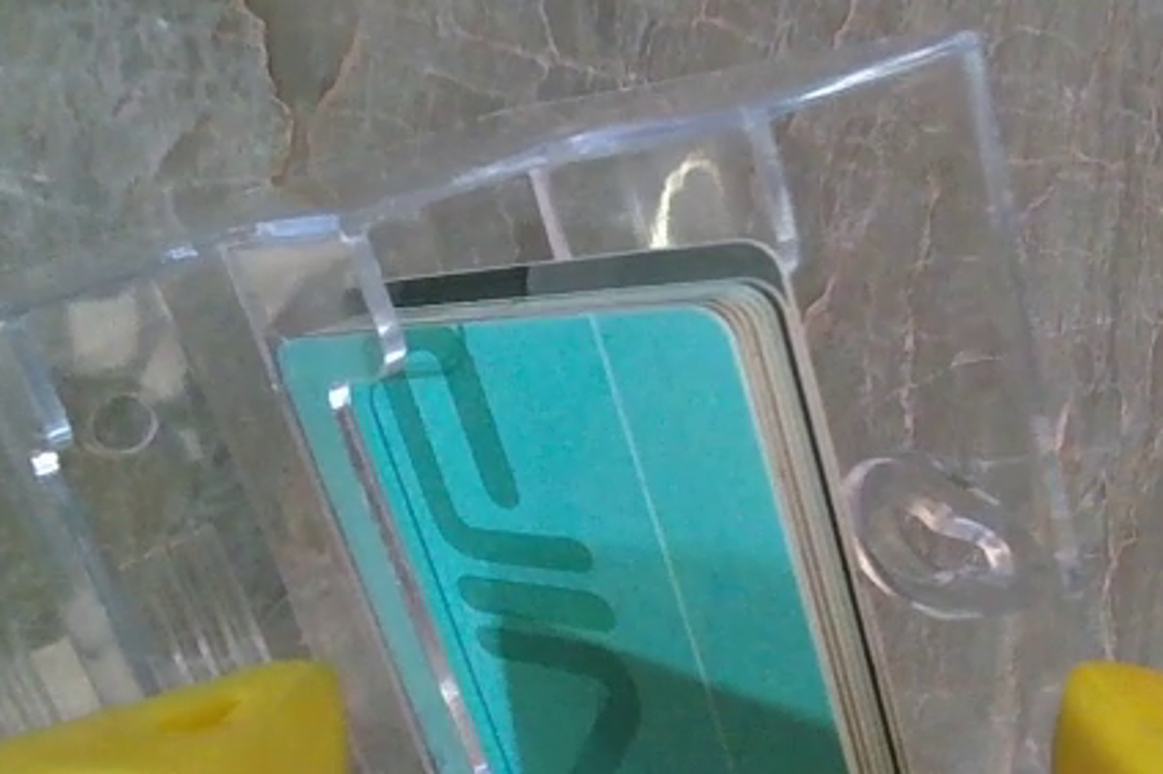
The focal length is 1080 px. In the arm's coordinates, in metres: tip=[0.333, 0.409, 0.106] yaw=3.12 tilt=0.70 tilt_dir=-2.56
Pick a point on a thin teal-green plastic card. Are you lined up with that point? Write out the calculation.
Thin teal-green plastic card: at (634, 621)
Going straight down, the gripper lands at: (703, 713)
Error right in the image ≈ -0.005 m
Error up in the image ≈ 0.009 m
Image right, in the arm's axes = (cos(yaw), sin(yaw)) = (cos(3.12), sin(3.12)) = (-1.000, 0.022)
Image up, in the arm's axes = (-sin(yaw), cos(yaw)) = (-0.022, -1.000)
Move = error right · image right + error up · image up = -0.005 · (-1.000, 0.022) + 0.009 · (-0.022, -1.000) = (0.005, -0.009) m
Goal = tip + move = (0.333, 0.409) + (0.005, -0.009) = (0.338, 0.400) m
Length of the move = √(0.005² + (-0.009)²) = 0.010 m
Lined up (within 0.02 m)? 0.010 < 0.02, so yes
